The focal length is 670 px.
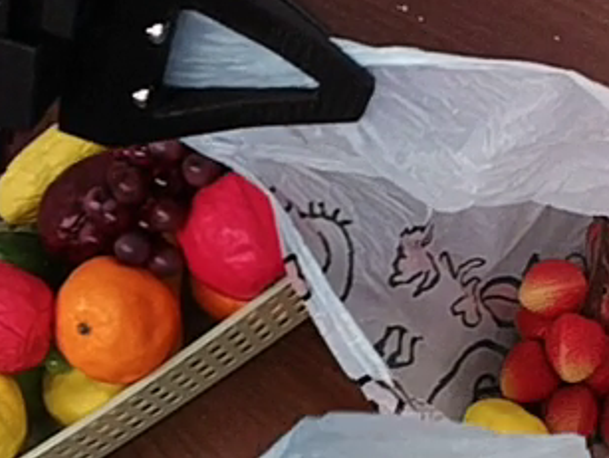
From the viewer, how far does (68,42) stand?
154 millimetres

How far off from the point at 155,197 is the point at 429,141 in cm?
21.2

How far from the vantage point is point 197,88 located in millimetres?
190

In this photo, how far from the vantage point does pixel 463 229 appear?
1.166 ft

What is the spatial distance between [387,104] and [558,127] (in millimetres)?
53

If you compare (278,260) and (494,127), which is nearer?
(494,127)

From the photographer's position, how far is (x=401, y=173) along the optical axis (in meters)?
0.214

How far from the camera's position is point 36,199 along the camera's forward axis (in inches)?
17.10

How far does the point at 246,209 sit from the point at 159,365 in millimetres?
103

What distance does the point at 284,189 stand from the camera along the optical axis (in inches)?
11.04

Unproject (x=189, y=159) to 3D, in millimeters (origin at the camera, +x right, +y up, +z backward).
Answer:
(-64, 39, -370)

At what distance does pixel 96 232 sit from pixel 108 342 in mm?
68

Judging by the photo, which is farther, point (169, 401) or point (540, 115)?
point (169, 401)

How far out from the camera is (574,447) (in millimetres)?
185

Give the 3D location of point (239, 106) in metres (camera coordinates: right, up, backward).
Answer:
(-0.018, 0.035, -0.187)

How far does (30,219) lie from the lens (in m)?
0.444

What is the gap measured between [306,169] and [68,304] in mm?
168

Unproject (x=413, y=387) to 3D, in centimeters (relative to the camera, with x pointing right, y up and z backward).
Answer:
(6.1, -8.7, -36.2)

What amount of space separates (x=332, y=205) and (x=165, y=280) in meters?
0.134

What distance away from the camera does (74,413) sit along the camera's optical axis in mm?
402

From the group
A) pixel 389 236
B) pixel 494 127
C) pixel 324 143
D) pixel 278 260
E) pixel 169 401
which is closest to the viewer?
pixel 494 127

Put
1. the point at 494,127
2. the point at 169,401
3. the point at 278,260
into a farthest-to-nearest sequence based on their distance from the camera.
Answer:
the point at 169,401
the point at 278,260
the point at 494,127

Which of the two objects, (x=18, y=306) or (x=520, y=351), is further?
(x=520, y=351)
